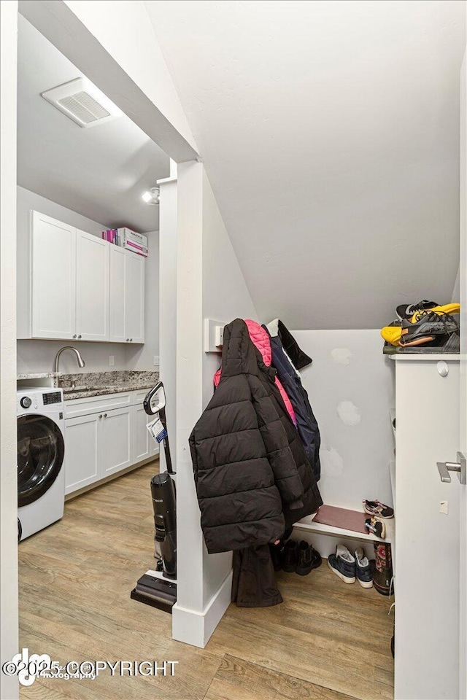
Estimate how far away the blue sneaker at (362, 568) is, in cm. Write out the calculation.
Edge pixels: (359, 547), (366, 588)
Physical span across the line of sight: about 21.6 cm
Apparent span = sqrt((366 - 359)^2 + (588 - 547)^2) = 42 px
Focal length: about 340 px
Distance = focal length * physical span / apparent span = 340 * 21.6 / 42 = 174.9 cm
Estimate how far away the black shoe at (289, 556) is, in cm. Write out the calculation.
Edge pixels: (291, 539), (290, 573)
Physical span across the line of sight: about 18.4 cm
Apparent span = sqrt((291 - 290)^2 + (573 - 539)^2) = 34 px
Distance = focal length * physical span / apparent span = 340 * 18.4 / 34 = 184.0 cm
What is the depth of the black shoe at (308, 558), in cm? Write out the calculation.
Edge pixels: (303, 540), (303, 576)
Physical span across the line of sight: about 19.6 cm
Apparent span = 576 - 540 = 36 px
Distance = focal length * physical span / apparent span = 340 * 19.6 / 36 = 185.1 cm
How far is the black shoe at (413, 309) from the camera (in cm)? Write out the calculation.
Edge pixels: (396, 314), (439, 305)
Physical span across the line of sight: about 19.6 cm
Apparent span = sqrt((439 - 396)^2 + (314 - 305)^2) = 44 px
Distance = focal length * physical span / apparent span = 340 * 19.6 / 44 = 151.5 cm
